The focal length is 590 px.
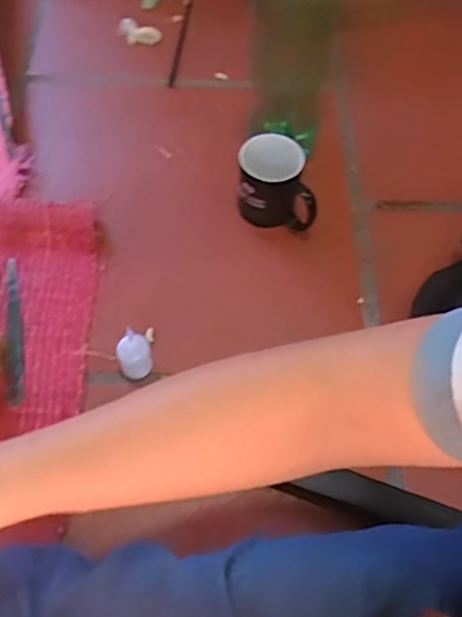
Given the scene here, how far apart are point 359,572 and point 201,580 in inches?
4.54

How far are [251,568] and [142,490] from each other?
133 millimetres

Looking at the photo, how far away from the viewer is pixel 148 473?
1.080 feet

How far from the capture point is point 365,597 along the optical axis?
0.41 meters

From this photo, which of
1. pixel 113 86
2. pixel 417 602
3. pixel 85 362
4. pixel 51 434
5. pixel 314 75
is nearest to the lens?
pixel 51 434

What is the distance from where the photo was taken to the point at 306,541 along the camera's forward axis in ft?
1.48

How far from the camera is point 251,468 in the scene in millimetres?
340

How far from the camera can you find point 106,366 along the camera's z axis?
693 millimetres

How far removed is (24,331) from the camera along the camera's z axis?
71.5 centimetres

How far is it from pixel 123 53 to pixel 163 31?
7.8cm

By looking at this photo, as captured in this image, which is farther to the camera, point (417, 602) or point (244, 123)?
point (244, 123)

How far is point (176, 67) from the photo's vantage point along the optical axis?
37.47 inches

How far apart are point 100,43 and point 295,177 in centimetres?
47.1

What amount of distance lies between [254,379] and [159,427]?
0.06 metres

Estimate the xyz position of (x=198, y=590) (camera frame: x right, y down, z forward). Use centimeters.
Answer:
(-2.2, 18.6, 39.6)

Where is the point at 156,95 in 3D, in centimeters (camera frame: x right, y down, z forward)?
(-11.5, -32.8, 89.8)

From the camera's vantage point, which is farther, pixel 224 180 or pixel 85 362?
pixel 224 180

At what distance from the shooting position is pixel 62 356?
0.70 metres

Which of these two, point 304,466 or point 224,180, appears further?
point 224,180

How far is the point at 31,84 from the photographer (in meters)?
0.92

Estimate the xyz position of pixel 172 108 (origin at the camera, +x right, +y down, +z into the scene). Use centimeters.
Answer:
(-8.9, -30.2, 88.1)

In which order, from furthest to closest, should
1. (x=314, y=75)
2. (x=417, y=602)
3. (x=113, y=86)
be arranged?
(x=113, y=86), (x=314, y=75), (x=417, y=602)

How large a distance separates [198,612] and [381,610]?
0.403ft
